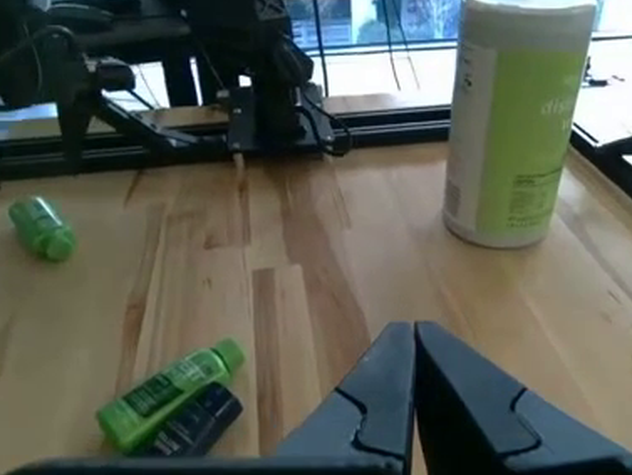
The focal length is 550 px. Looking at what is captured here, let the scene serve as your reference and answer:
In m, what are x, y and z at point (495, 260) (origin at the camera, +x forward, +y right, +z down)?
(0.477, 0.163, 0.021)

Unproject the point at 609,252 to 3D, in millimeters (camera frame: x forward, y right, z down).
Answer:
(478, 273, 14)

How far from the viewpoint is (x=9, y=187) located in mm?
636

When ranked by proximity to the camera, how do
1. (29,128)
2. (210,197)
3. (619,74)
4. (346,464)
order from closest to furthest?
(346,464)
(210,197)
(29,128)
(619,74)

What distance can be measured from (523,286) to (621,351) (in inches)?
3.68

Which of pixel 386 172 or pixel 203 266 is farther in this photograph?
pixel 386 172

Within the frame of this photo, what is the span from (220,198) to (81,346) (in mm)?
223

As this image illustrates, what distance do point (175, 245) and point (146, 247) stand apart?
2.6 cm

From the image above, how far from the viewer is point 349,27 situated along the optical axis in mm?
3535

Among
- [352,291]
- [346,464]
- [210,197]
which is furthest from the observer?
[210,197]

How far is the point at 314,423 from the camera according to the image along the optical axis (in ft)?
0.211

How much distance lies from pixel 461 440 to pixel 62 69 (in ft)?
1.533

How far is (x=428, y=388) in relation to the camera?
0.086m

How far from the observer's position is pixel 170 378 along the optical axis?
359mm

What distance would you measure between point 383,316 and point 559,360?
0.136m

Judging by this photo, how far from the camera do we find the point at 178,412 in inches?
13.46

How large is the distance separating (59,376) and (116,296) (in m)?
0.087

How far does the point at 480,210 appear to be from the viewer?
476 mm

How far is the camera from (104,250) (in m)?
0.526

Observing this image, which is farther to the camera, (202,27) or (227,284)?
(202,27)

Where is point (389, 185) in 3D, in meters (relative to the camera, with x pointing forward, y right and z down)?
(0.596, 0.083, -0.057)

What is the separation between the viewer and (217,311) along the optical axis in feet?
1.465
